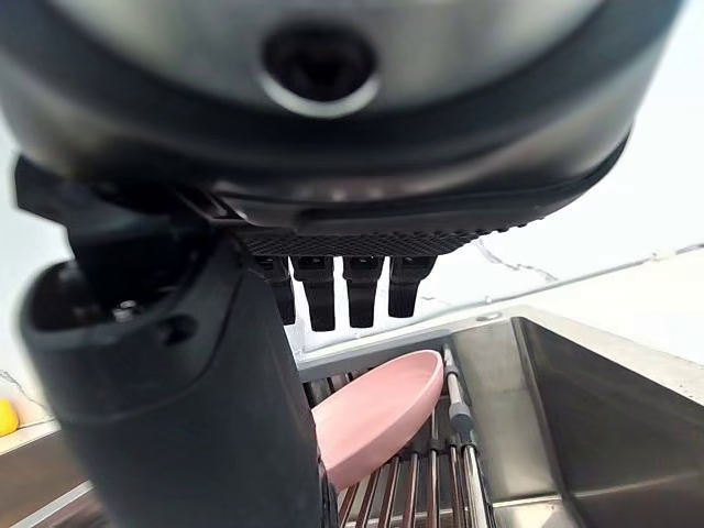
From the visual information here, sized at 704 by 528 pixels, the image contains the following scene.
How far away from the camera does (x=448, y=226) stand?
0.073 meters

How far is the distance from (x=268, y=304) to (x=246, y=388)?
0.058ft

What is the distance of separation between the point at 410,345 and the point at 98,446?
34.7cm

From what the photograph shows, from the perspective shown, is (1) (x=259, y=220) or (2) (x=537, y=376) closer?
(1) (x=259, y=220)

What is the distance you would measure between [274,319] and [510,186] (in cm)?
5.5

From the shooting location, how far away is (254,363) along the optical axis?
0.214 feet

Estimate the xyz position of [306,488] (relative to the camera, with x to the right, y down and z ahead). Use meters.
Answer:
(-0.010, 0.046, 0.072)

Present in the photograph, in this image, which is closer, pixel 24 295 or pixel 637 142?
pixel 24 295

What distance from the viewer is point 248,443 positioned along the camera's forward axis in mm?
62

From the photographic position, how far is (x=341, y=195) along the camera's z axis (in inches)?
2.44

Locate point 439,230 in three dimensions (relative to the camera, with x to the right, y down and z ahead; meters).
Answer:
(0.020, -0.011, 0.076)

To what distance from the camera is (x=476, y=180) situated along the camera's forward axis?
0.061 metres

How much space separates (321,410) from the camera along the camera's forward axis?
1.147 ft

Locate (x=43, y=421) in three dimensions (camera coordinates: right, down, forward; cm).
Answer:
(-56.4, 26.6, 60.4)

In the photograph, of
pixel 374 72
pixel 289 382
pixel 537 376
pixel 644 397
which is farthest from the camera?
pixel 537 376

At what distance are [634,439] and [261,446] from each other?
18.7cm

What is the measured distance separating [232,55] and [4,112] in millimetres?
37

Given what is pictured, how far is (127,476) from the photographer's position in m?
0.055

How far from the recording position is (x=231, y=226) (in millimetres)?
66

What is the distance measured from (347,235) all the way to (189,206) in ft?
0.119

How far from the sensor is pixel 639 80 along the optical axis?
1.90 inches

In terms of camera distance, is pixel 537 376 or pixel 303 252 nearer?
pixel 303 252

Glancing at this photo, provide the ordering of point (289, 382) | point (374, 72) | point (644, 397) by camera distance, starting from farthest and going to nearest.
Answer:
1. point (644, 397)
2. point (289, 382)
3. point (374, 72)
